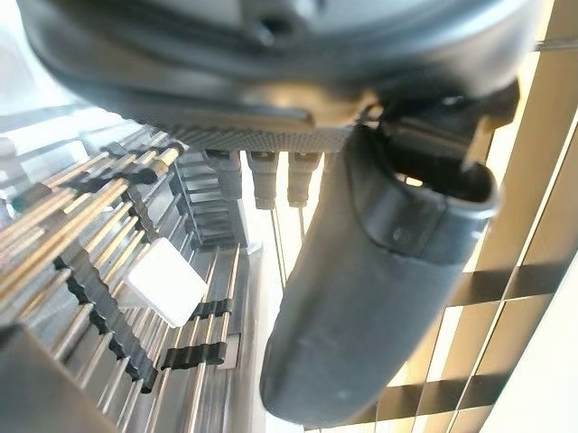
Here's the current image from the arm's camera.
* **depth diff the surface at (104, 352) - the surface at (30, 230):** 71 mm
* **more remote of the surface at (404, 312) and the surface at (112, 314):** the surface at (112, 314)
* **depth margin the surface at (43, 339) over the surface at (351, 132):** 101 mm
